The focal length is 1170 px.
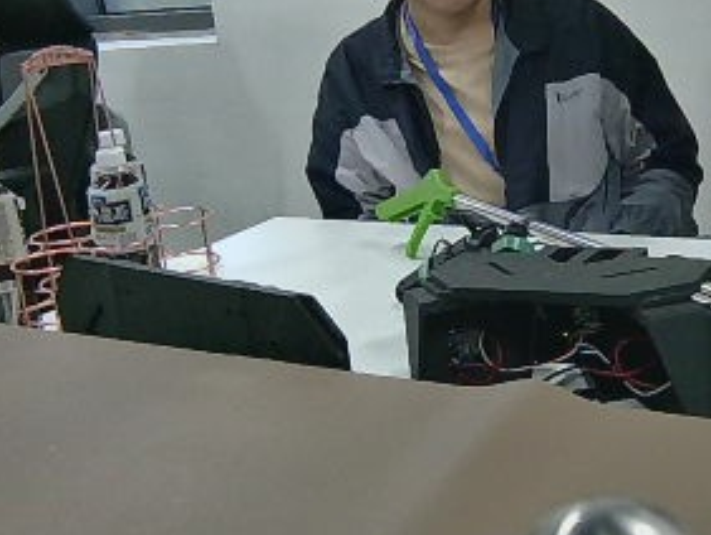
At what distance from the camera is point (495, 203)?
5.711 feet

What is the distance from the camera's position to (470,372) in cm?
104.6

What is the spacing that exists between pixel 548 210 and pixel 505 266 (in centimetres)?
70.7

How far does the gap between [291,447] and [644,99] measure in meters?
1.180

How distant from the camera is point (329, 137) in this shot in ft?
6.166

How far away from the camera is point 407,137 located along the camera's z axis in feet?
5.762

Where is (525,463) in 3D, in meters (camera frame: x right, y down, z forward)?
(0.105, 0.121, 0.718)

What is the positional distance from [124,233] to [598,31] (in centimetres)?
82.9

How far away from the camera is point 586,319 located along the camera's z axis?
3.251 feet

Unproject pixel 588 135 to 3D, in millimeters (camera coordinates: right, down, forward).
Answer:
(351, -200, 1729)

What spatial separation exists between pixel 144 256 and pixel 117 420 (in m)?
0.482

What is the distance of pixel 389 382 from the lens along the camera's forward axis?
87.5 centimetres

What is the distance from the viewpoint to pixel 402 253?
1.547 metres

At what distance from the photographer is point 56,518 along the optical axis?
2.456 ft

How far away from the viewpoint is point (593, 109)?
1732 mm

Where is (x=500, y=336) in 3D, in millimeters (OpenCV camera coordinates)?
(130, 62, 1042)

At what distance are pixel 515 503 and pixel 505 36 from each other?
117.2cm

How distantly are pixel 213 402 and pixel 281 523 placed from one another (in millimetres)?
210
